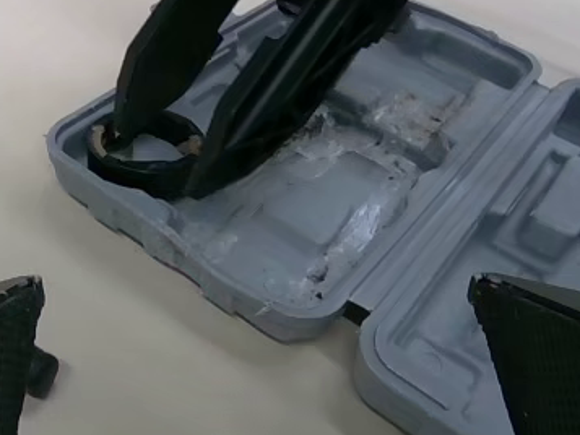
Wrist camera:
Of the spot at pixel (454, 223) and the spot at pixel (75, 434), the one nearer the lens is the spot at pixel (75, 434).
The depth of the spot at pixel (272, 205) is 0.23m.
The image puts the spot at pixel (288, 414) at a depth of 0.18m.
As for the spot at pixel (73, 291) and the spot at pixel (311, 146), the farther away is the spot at pixel (311, 146).
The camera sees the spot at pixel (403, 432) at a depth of 0.18m.
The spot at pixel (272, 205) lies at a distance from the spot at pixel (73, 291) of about 0.08m.
